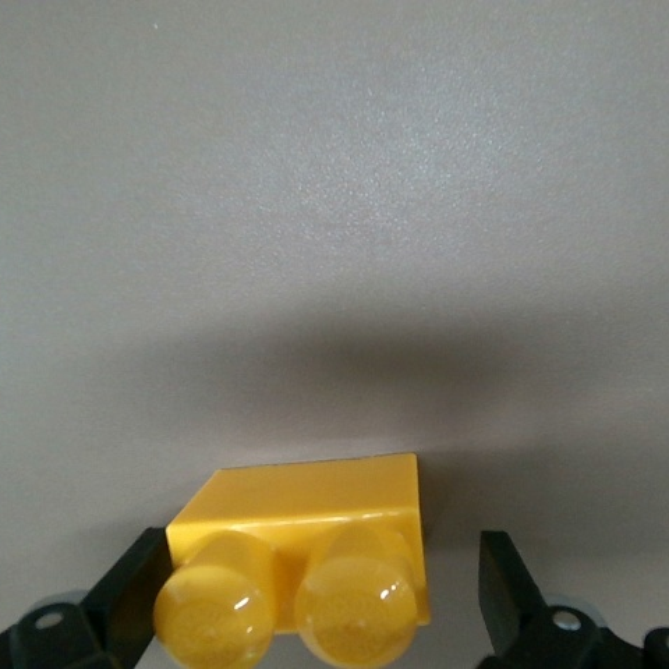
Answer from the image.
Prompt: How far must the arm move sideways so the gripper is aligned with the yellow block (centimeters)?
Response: Left by 0.3 centimeters.

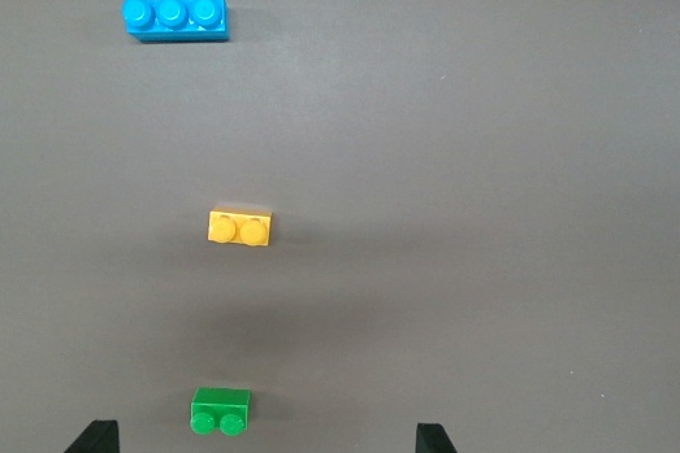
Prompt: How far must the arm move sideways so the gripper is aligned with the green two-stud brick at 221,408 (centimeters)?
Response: Left by 8.0 centimeters.

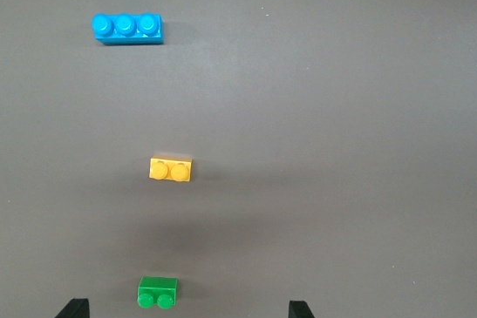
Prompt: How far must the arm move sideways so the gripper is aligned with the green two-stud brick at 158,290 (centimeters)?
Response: Left by 8.0 centimeters.

